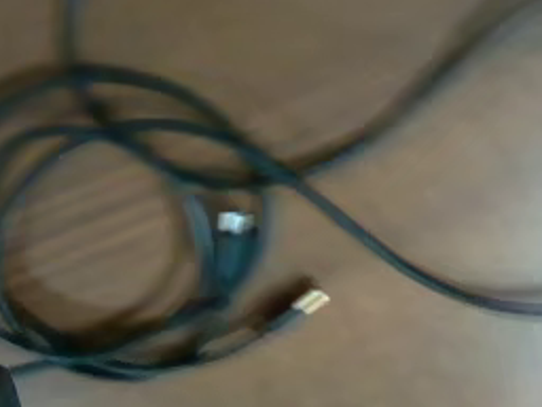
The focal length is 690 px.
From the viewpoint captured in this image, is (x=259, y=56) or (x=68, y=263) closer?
(x=259, y=56)

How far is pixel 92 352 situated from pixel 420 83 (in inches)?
8.48

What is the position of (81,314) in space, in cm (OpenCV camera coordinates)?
(-9.4, 5.6, 36.7)

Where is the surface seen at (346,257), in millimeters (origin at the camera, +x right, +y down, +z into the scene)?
(39, 27, 346)

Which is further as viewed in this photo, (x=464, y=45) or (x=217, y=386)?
(x=217, y=386)

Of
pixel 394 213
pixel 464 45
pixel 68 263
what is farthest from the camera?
pixel 68 263

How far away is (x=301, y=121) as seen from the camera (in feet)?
1.09

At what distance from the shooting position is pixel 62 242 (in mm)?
360

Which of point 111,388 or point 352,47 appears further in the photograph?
point 111,388

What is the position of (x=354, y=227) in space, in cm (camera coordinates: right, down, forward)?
(4.2, 1.2, 34.1)

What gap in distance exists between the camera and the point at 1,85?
0.35 metres

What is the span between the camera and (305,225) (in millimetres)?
344

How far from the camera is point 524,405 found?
0.35 metres

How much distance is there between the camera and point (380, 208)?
1.112 feet

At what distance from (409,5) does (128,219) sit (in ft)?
0.57

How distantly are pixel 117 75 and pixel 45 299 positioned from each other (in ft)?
0.40

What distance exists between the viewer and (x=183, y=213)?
350mm

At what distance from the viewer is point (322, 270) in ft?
1.14

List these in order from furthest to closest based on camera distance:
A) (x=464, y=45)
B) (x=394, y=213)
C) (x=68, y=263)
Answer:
1. (x=68, y=263)
2. (x=394, y=213)
3. (x=464, y=45)

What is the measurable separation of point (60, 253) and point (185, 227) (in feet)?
0.21

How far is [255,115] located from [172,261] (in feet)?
0.28

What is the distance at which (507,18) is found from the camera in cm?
31.2

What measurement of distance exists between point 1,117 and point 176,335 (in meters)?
0.14
